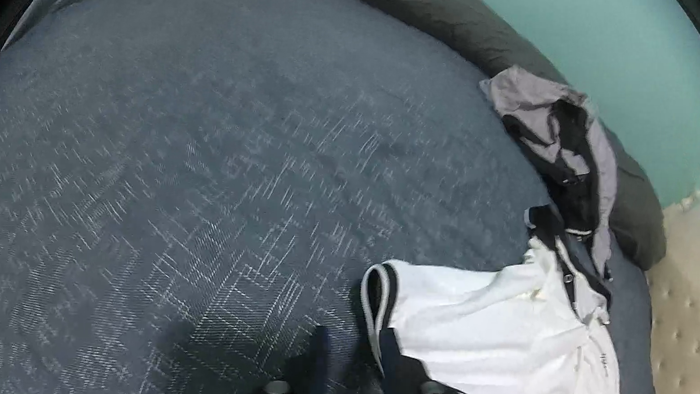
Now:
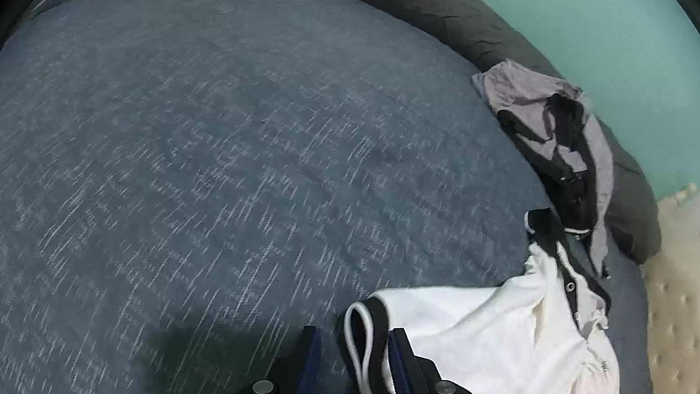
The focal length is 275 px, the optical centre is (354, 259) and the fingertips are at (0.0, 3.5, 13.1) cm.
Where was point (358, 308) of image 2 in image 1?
[378, 268]
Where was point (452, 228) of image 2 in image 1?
[453, 217]
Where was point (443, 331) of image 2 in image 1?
[443, 306]
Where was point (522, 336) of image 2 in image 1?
[519, 318]
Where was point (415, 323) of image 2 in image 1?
[419, 295]
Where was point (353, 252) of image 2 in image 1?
[362, 229]
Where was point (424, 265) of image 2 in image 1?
[426, 246]
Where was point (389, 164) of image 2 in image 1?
[397, 157]
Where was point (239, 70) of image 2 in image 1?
[262, 69]
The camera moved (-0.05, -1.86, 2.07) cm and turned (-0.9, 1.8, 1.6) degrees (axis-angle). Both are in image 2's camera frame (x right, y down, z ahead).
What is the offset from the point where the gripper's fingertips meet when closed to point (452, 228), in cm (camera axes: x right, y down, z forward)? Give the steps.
In image 1: (453, 217)
Lens distortion: small
With the camera's turn undone = (453, 217) rotated by (0.9, -1.8, -1.6) degrees = (442, 210)
Parallax in y = 210 - 228 = -18 px
Pixels from centre = 210 - 259 = -49 px
Depth = (focal length * move down - pixels from centre * move ahead) / parallax = (275 * (-1.86) - (-49) * 2.07) / (-18) = (-511.5 - (-101.43)) / (-18) = -410.07 / (-18) = 22.8 cm
Right of the camera: about 8.5 cm
Down from the camera: about -2.7 cm
Offset = (right, down, depth) - fingertips = (8.5, -2.7, 22.8) - (0.0, 3.5, 13.1) = (8.5, -6.2, 9.7) cm
Is that point where the fingertips would close? no
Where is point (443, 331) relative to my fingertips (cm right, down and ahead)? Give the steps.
In image 1: (443, 306)
Lens distortion: too large to triangulate
Depth by eye: about 15.8 cm
Right of the camera: about 5.4 cm
Down from the camera: about 4.4 cm
Offset = (right, down, depth) - fingertips = (5.4, 4.4, 15.8) - (0.0, 3.5, 13.1) = (5.4, 0.9, 2.7) cm
Is that point where the fingertips would close? no
